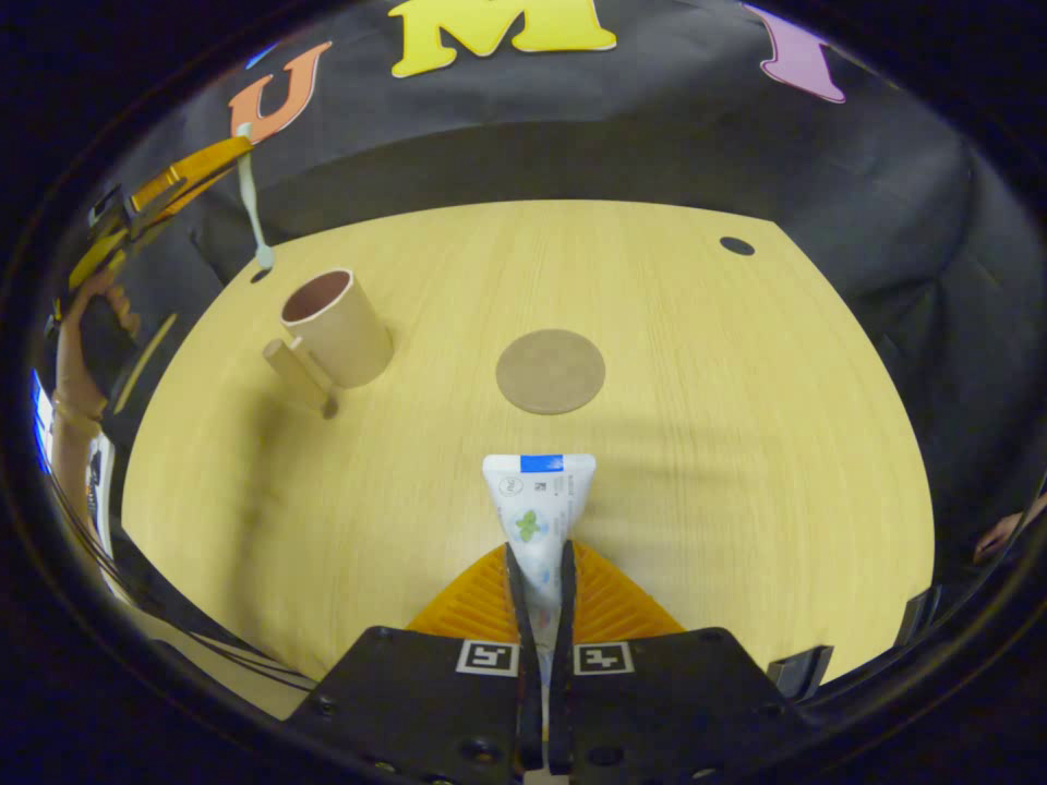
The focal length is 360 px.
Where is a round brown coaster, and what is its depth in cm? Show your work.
Location: (552, 372)
Endpoints: (496, 371), (604, 371)
Size in pixels = 604 - 496 = 108 px
Physical size ≈ 8.4 cm
Depth = focal length · physical size / size in pixels = 360 · 8.4 / 108 = 28.0 cm
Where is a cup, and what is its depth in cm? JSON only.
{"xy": [328, 317], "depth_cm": 21.2}
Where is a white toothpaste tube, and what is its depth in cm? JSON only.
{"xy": [537, 483], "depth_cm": 13.6}
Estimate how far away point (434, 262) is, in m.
0.393
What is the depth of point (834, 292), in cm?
32.4
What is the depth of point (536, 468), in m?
0.136
